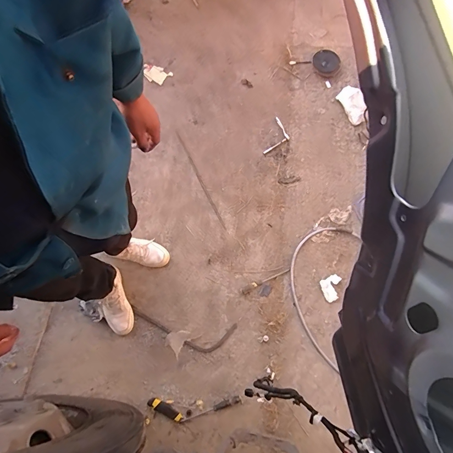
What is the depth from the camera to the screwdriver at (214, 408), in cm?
128.7
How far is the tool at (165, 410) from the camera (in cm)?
127.7
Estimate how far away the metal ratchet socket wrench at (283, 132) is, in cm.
165.9
